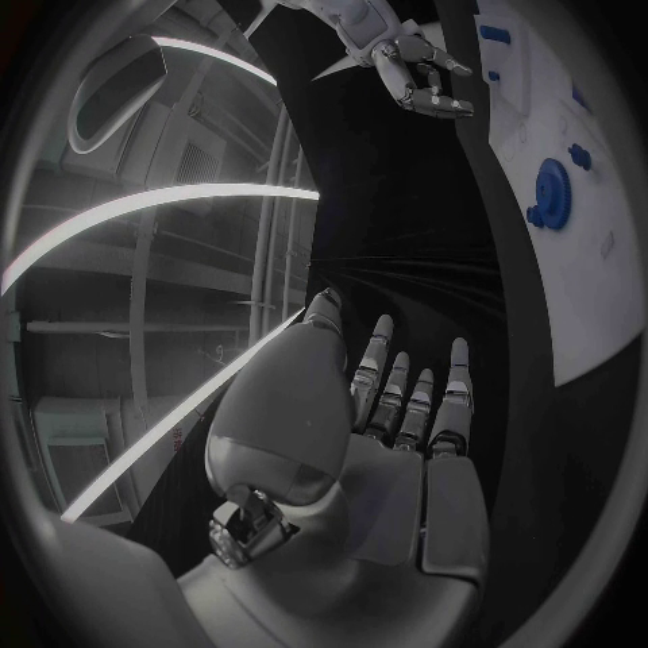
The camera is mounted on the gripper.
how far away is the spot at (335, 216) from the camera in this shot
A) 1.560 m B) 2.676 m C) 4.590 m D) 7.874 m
A)
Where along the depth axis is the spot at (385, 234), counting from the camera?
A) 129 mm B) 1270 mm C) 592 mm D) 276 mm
B)
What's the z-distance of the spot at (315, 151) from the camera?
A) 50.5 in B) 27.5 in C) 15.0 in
A)
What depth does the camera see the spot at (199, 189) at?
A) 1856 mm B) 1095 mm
B)
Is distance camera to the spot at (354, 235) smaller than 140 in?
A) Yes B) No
A)
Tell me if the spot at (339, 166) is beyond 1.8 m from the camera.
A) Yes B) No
B)
